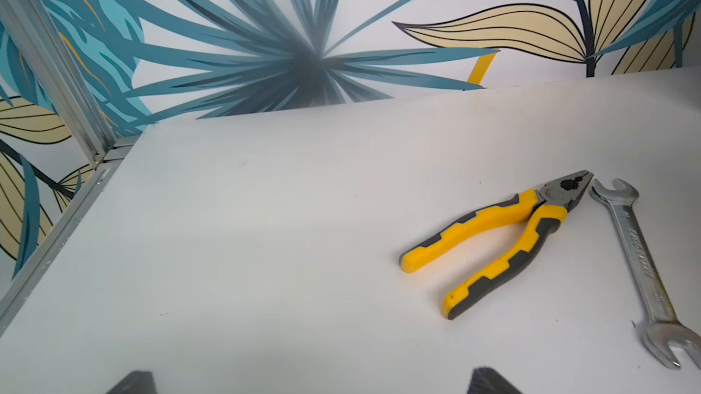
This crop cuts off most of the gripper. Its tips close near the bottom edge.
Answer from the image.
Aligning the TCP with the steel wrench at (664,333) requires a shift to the right.
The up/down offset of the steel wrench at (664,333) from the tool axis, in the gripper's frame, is 5.9 cm down.
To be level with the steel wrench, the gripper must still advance 6.8 cm.
